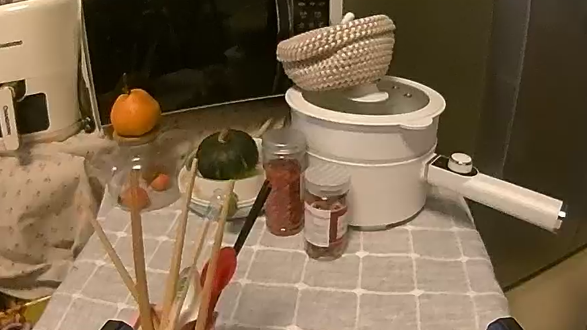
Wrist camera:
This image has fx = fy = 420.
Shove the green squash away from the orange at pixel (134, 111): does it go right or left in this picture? Right
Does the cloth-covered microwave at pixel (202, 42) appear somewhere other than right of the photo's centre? Yes
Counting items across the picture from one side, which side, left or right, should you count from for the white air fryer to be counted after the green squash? Right
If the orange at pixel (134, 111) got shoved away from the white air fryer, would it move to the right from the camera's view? Yes
